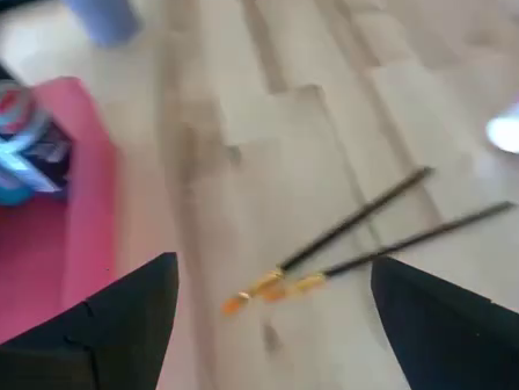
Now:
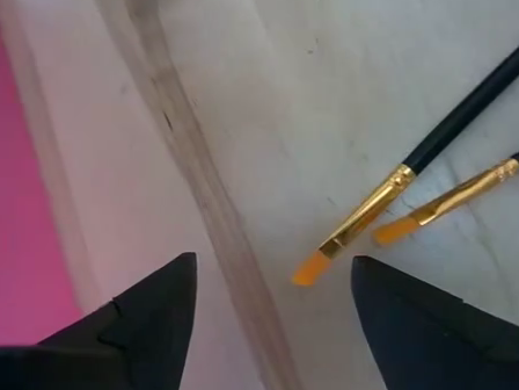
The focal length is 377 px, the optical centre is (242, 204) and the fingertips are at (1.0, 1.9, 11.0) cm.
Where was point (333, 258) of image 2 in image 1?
[245, 303]
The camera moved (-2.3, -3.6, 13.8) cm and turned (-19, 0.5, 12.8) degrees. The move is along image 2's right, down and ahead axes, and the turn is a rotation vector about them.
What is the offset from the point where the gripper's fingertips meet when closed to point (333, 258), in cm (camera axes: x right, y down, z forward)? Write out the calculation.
Match in image 1: (245, 303)
Lens distortion: small
With the camera's turn undone = (245, 303) rotated by (19, -0.5, -12.8) degrees = (249, 174)
Shift in x = 249 − 333 = -84 px
Pixels from centre = 249 − 242 = 7 px
Depth = (focal length × move right − pixels from centre × move ahead) ÷ shift = (377 × (-2.3) − 7 × 13.8) ÷ (-84) = (-867.1 − 96.6) ÷ (-84) = -963.7 ÷ (-84) = 11.5 cm
Right of the camera = (x − centre x) × depth ÷ focal length = (333 − 242) × 11.5 ÷ 377 = 2.8 cm
Down from the camera = (y − centre y) × depth ÷ focal length = (258 − 204) × 11.5 ÷ 377 = 1.6 cm
From the fingertips = (right, down, depth) − fingertips = (2.8, 1.6, 11.5) − (1.0, 1.9, 11.0) = (1.8, -0.3, 0.5) cm
Would closing now pinch that exact spot? maybe
